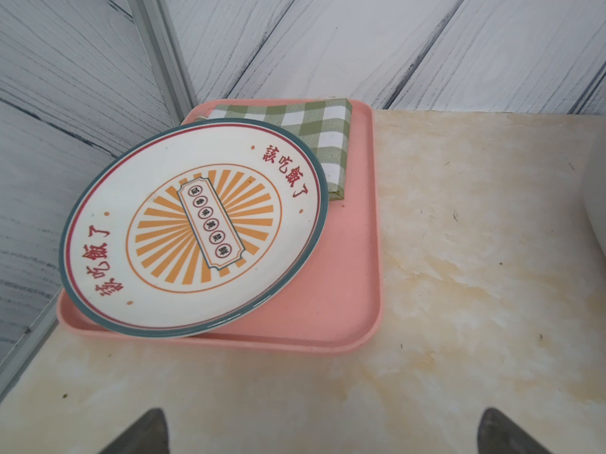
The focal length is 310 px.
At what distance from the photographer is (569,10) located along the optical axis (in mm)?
320

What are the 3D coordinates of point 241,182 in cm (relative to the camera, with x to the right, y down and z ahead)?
(-5.3, -3.6, 27.5)

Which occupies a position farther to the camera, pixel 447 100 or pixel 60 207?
pixel 447 100

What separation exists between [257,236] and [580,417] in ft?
0.713

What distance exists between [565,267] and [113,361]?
313 mm

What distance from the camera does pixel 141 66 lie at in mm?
389

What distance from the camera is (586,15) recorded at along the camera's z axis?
1.049ft

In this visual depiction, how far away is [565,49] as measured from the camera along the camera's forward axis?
1.110 feet

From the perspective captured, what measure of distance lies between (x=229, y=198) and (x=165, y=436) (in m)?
0.193

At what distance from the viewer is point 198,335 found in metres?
0.200

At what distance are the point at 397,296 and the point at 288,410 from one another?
9.8 cm

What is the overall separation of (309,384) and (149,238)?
0.162 m

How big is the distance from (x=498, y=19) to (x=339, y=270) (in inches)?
12.47

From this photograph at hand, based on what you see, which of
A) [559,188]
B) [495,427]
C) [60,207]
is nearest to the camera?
[495,427]

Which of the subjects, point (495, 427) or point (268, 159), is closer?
point (495, 427)

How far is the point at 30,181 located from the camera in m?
0.274

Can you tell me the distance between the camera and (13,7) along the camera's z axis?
10.30 inches

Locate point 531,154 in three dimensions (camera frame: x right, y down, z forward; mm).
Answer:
(232, -69, 313)

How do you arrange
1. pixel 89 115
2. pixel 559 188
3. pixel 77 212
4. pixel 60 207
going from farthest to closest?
1. pixel 89 115
2. pixel 60 207
3. pixel 559 188
4. pixel 77 212

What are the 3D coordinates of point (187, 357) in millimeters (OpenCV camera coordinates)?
(-72, 77, 193)

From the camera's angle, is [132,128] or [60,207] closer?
[60,207]

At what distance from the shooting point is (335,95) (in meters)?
0.411

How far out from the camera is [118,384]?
0.610 ft
